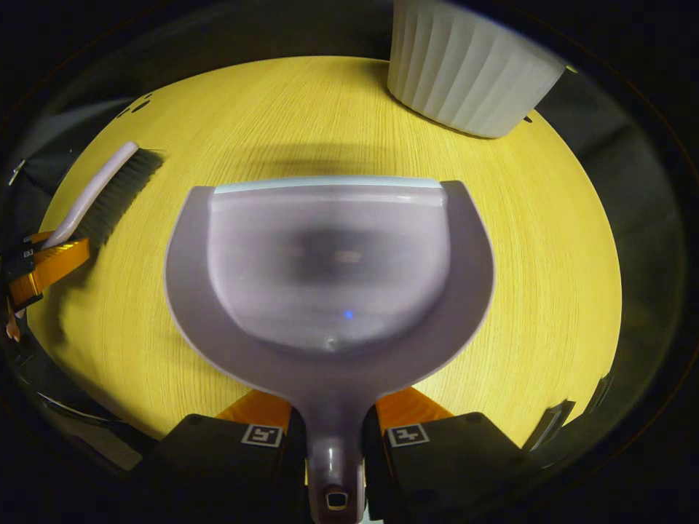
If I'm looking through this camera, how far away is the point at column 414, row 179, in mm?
167 millimetres

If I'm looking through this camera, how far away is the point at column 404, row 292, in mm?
155 millimetres

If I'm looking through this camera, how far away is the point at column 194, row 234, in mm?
141 millimetres

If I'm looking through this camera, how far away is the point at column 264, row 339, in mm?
140 millimetres

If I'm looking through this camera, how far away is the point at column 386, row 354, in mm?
136 millimetres

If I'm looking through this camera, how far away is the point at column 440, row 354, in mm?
114 millimetres

